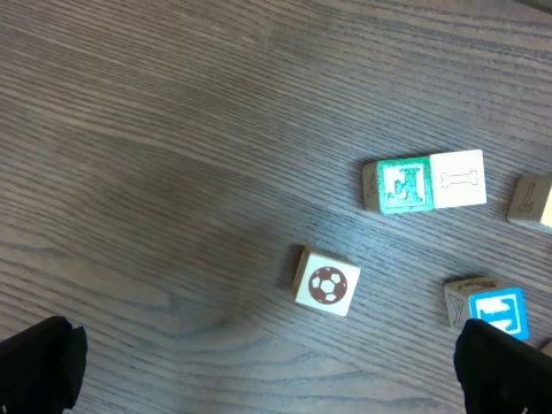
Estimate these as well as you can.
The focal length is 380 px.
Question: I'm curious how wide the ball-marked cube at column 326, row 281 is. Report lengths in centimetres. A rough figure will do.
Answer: 3

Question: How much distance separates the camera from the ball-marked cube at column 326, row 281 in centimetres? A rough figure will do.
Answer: 21

